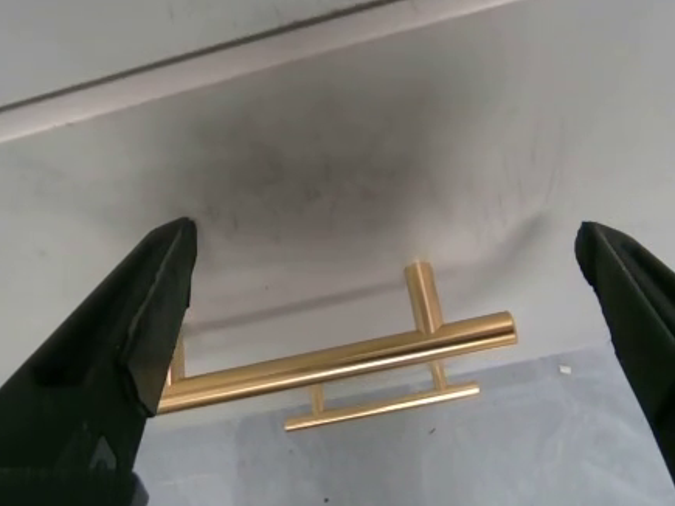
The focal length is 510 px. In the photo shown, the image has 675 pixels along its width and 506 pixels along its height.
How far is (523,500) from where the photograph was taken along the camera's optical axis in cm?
54.2

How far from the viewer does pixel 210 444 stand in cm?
65.2

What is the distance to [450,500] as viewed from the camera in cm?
56.0

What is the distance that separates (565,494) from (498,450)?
80mm

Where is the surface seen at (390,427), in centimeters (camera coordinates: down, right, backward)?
(21.0, 6.3, -60.2)

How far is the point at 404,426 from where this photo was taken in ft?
1.964

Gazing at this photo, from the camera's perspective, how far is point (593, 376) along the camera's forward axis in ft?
1.867

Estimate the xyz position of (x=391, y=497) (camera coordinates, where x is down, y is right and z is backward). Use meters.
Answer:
(0.282, 0.063, -0.576)

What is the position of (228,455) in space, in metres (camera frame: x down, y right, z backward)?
(0.258, -0.138, -0.641)

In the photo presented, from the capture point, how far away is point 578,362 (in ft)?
1.889

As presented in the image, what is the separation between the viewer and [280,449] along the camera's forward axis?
2.056 ft

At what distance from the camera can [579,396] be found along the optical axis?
1.853 feet

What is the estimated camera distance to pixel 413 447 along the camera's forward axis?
588mm

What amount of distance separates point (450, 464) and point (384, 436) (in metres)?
0.083
